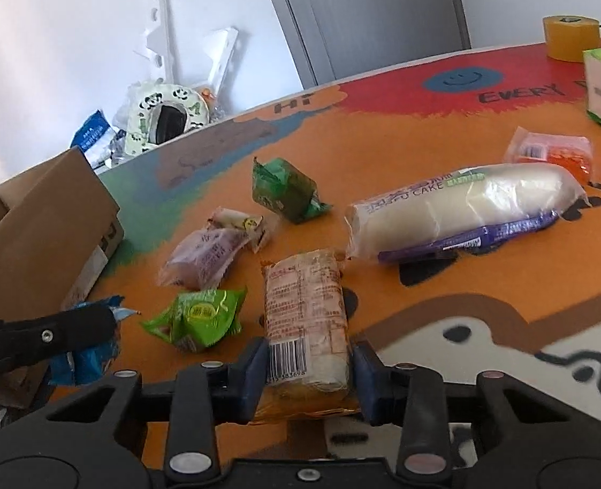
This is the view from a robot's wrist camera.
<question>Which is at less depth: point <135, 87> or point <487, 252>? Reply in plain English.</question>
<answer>The nearer one is point <487, 252>.</answer>
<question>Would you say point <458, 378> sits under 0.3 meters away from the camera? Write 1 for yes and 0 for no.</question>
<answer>1</answer>
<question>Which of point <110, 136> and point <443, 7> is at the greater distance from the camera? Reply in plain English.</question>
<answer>Point <110, 136>, by depth.</answer>
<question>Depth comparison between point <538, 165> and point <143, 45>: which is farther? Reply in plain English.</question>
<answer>Point <143, 45> is more distant.</answer>
